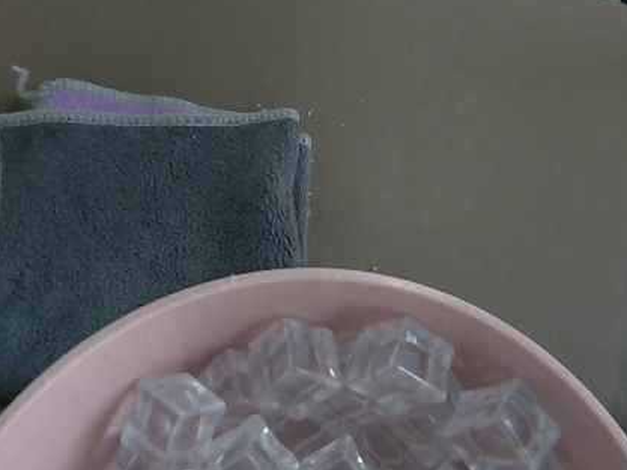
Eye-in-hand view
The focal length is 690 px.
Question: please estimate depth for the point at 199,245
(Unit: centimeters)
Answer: Approximately 28.1 centimeters.

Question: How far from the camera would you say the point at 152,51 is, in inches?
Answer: The camera is 12.5 inches from the point at 152,51.

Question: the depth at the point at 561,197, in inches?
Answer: 12.9 inches or so.

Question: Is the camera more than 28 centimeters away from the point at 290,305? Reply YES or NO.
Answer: NO

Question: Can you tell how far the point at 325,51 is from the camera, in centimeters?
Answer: Approximately 33.4 centimeters.

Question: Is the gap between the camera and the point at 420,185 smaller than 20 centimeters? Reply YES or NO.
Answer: NO

